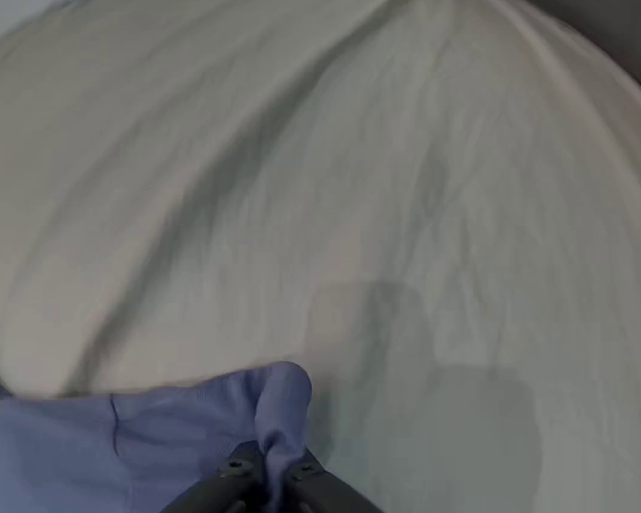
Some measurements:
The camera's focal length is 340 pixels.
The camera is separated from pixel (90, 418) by 11.2 cm.
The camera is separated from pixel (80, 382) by 12.2 cm.
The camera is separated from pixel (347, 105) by 19.9 cm.
